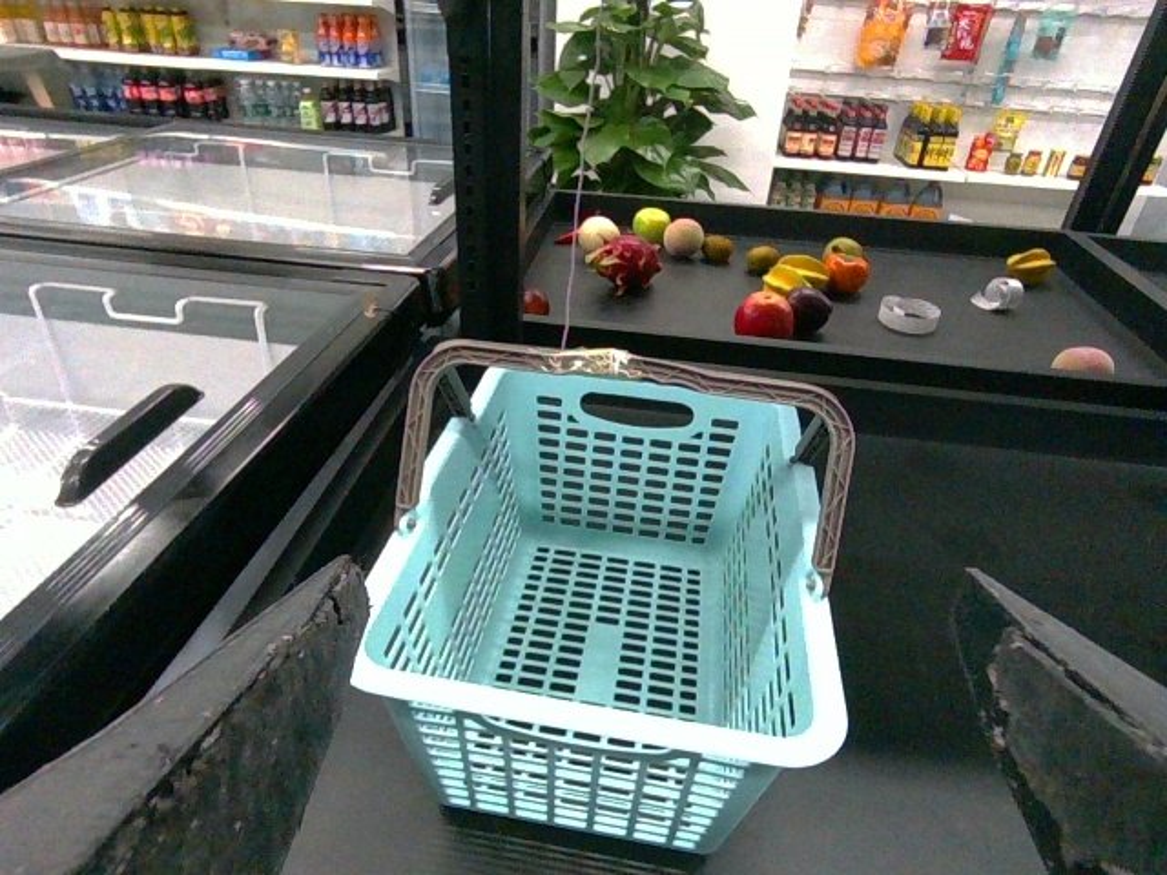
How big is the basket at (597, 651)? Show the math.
Real span: about 32.1 cm
Edges: (576, 827), (658, 361)
Span in the image = sqrt((658 - 576)^2 + (827 - 361)^2) = 473 px
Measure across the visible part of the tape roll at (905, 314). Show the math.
Real span: about 10.3 cm
Edges: (879, 312), (938, 320)
Span in the image = sqrt((938 - 879)^2 + (320 - 312)^2) = 60 px
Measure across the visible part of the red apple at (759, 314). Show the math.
Real span: about 9.0 cm
Edges: (735, 314), (792, 314)
Span in the image = 792 - 735 = 57 px
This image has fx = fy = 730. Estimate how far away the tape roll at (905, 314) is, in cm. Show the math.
Distance = focal length * real span / span in the image = 730 * 10.3 / 60 = 125.3 cm
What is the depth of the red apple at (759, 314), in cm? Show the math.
Distance = focal length * real span / span in the image = 730 * 9.0 / 57 = 115.3 cm
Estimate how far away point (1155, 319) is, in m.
1.298
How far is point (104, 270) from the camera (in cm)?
97.4
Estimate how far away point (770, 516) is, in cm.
58.6
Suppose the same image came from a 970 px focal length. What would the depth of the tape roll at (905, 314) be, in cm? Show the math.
Distance = focal length * real span / span in the image = 970 * 10.3 / 60 = 166.5 cm
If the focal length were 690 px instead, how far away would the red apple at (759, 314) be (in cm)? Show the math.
Distance = focal length * real span / span in the image = 690 * 9.0 / 57 = 108.9 cm
